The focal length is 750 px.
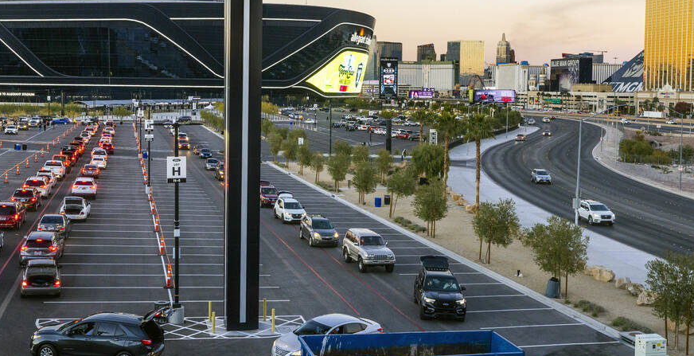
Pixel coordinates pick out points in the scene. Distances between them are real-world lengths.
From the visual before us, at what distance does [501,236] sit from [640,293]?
781cm

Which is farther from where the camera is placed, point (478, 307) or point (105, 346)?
point (478, 307)

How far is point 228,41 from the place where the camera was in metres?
25.1

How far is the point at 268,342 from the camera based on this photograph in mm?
24164

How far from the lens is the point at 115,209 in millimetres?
51098

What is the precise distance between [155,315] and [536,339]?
493 inches

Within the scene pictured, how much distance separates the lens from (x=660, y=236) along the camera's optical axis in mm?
49537

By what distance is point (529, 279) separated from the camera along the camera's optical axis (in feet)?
115

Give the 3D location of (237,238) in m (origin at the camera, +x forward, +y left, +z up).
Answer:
(25.69, 3.73, -2.06)

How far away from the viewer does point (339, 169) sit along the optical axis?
6481 cm

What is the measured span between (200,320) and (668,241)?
32.8 m

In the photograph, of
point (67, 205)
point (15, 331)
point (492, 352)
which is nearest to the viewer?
point (492, 352)

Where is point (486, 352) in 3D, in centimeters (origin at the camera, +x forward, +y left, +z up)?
(1903, -349, -436)

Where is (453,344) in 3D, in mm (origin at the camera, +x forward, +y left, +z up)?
(18897, -2640, -4137)

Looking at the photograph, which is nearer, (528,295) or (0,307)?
(0,307)

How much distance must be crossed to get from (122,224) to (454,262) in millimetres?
20433

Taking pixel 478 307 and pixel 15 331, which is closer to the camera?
pixel 15 331

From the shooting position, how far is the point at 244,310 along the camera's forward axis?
25.4 meters

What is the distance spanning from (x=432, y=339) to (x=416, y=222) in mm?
33164

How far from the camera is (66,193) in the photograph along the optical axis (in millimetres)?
57008

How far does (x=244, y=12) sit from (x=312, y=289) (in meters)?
12.2

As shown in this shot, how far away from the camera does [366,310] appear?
28253mm

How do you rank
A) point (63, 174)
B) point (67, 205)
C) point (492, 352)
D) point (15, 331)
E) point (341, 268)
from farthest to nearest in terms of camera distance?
point (63, 174) > point (67, 205) > point (341, 268) > point (15, 331) > point (492, 352)
